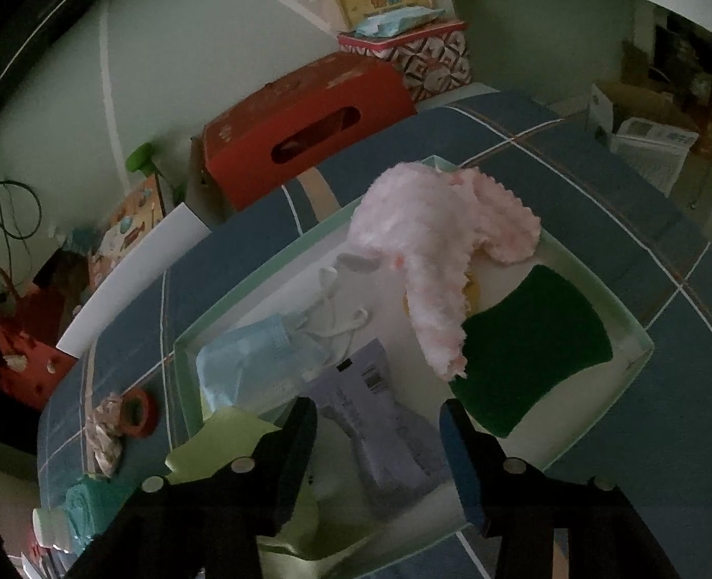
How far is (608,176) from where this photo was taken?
8.49 inches

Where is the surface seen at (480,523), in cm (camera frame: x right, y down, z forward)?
(3.0, 5.6, 5.7)

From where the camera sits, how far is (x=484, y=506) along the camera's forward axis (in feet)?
0.19

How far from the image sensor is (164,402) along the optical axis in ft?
0.87

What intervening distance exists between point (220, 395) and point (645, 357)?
0.26 metres

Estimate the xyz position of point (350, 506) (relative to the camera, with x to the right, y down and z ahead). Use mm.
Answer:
(-5, 134, 164)

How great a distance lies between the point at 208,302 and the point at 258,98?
1.442 feet

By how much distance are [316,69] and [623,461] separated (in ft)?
2.29

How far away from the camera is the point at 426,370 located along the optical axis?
0.20m

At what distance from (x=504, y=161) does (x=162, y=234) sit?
0.44 metres

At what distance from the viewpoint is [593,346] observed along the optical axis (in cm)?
13.7

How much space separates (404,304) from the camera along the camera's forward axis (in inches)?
8.76

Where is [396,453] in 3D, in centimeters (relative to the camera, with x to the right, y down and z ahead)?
(2.1, 8.6, 15.0)

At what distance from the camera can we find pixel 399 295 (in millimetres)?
230

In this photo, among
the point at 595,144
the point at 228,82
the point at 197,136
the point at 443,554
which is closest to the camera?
the point at 443,554

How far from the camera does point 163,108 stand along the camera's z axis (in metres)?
0.50

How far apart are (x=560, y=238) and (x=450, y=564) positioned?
0.781 ft

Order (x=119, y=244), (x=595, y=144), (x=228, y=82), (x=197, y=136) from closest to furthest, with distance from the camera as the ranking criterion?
(x=595, y=144) → (x=119, y=244) → (x=228, y=82) → (x=197, y=136)

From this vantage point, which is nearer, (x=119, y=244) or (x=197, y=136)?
(x=119, y=244)

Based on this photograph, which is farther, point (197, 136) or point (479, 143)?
point (197, 136)

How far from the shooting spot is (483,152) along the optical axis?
28.0 centimetres

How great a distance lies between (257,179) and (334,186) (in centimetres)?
18.1
